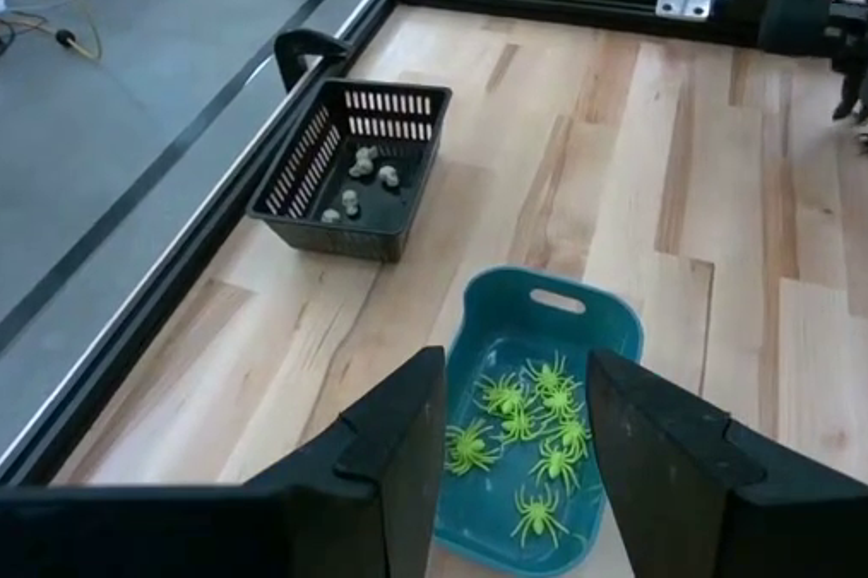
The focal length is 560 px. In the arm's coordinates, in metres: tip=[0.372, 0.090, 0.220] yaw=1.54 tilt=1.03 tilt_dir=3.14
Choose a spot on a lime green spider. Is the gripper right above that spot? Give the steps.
Lime green spider: pixel (502, 401)
Where the gripper would land: below the picture
Error right in the picture ≈ 0.000 m
Error up in the picture ≈ 0.095 m
Picture right, in the arm's axes = (cos(yaw), sin(yaw)) = (cos(1.54), sin(1.54)) = (0.031, 1.000)
Picture up, in the arm's axes = (-sin(yaw), cos(yaw)) = (-1.000, 0.031)
Move = error right * picture right + error up * picture up = 0.000 * (0.031, 1.000) + 0.095 * (-1.000, 0.031) = (-0.095, 0.003) m
New position = tip + move = (0.372, 0.090) + (-0.095, 0.003) = (0.277, 0.093) m
Distance to move = sqrt((-0.095)^2 + 0.003^2) = 0.095 m
Lined up (within 0.02 m)? 0.095 >= 0.02, so no
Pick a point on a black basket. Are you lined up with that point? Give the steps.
Black basket: pixel (377, 115)
Where the gripper would land: below the picture
Error right in the picture ≈ -0.096 m
Error up in the picture ≈ 0.344 m
Picture right, in the arm's axes = (cos(yaw), sin(yaw)) = (cos(1.54), sin(1.54)) = (0.031, 1.000)
Picture up, in the arm's axes = (-sin(yaw), cos(yaw)) = (-1.000, 0.031)
Move = error right * picture right + error up * picture up = -0.096 * (0.031, 1.000) + 0.344 * (-1.000, 0.031) = (-0.347, -0.085) m
New position = tip + move = (0.372, 0.090) + (-0.347, -0.085) = (0.025, 0.005) m
Distance to move = sqrt((-0.347)^2 + (-0.085)^2) = 0.357 m
Lined up (within 0.02 m)? 0.357 >= 0.02, so no
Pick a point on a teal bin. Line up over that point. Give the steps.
Teal bin: pixel (536, 315)
Where the gripper would land: below the picture
Error right in the picture ≈ 0.023 m
Error up in the picture ≈ 0.144 m
Picture right, in the arm's axes = (cos(yaw), sin(yaw)) = (cos(1.54), sin(1.54)) = (0.031, 1.000)
Picture up, in the arm's axes = (-sin(yaw), cos(yaw)) = (-1.000, 0.031)
Move = error right * picture right + error up * picture up = 0.023 * (0.031, 1.000) + 0.144 * (-1.000, 0.031) = (-0.143, 0.027) m
New position = tip + move = (0.372, 0.090) + (-0.143, 0.027) = (0.229, 0.117) m
Distance to move = sqrt((-0.143)^2 + 0.027^2) = 0.146 m
Lined up to begin with (within 0.02 m)? 0.146 >= 0.02, so no
